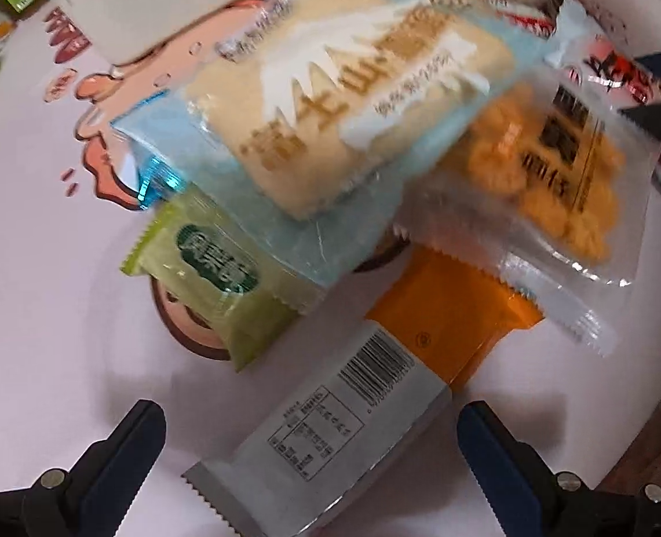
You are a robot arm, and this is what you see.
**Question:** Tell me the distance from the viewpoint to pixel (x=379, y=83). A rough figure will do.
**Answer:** 0.10 m

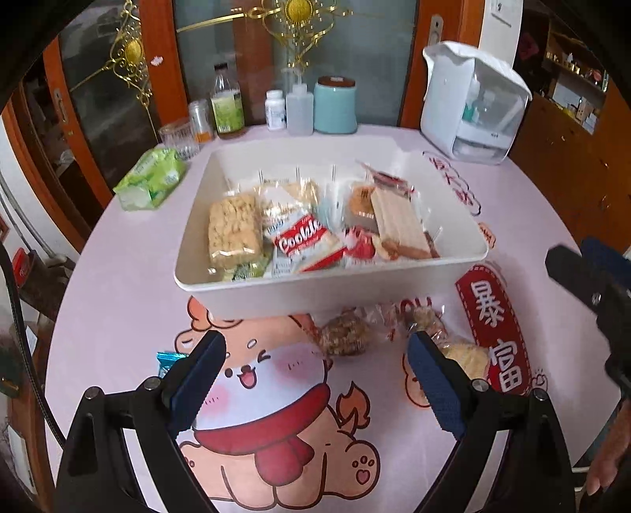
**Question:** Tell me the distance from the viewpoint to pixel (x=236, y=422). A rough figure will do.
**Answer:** 0.19 m

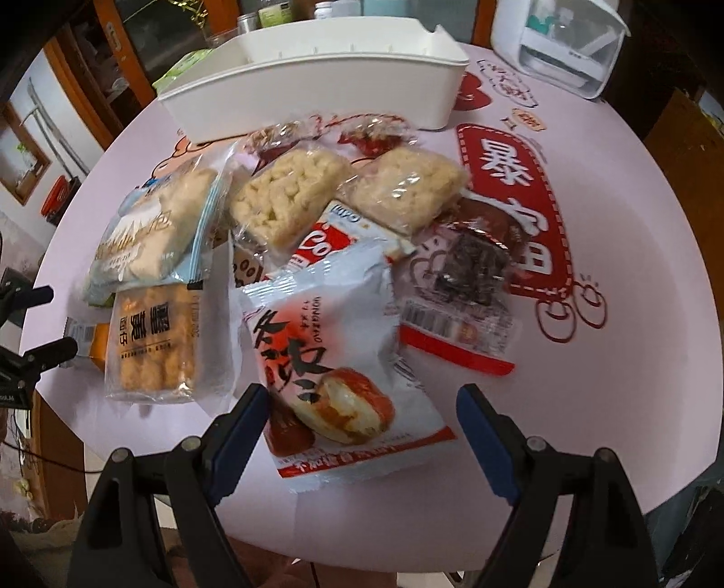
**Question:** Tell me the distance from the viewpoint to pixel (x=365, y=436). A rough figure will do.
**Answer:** 0.11 m

